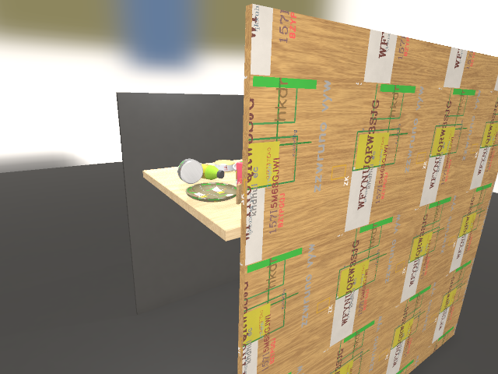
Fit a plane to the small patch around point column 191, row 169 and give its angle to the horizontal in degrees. 90 deg
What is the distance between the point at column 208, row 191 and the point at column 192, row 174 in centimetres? 11 centimeters
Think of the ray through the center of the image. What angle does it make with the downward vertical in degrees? 73 deg
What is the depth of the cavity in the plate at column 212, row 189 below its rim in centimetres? 2 centimeters
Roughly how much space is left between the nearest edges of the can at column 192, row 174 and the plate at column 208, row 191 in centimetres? 7 centimeters
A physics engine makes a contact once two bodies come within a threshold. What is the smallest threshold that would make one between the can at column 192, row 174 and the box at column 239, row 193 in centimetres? 24 centimeters
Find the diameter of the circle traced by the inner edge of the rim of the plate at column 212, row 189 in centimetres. 16 centimeters
